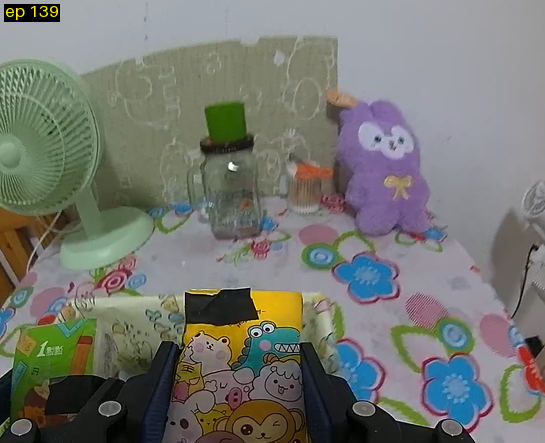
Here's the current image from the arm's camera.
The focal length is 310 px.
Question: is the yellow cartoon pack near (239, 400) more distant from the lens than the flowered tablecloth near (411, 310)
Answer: Nope

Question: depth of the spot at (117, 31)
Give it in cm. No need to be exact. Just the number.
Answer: 39

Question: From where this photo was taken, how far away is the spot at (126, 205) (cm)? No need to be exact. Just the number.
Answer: 55

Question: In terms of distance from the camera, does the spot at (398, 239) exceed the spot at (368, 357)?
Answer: Yep

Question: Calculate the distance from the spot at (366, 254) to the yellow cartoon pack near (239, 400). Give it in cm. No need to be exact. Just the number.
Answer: 33

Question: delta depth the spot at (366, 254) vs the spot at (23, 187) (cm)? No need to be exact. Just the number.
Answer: 11

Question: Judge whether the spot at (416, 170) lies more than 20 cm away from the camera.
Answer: Yep

